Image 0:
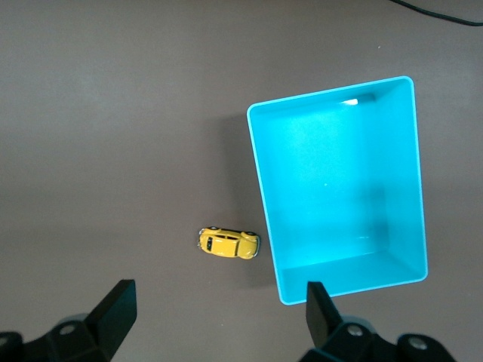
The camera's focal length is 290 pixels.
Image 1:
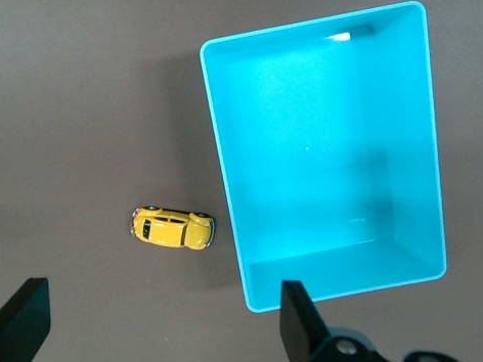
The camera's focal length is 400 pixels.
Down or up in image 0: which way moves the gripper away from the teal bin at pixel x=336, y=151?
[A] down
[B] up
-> [A] down
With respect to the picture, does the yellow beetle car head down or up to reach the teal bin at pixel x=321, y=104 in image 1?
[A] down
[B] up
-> [B] up
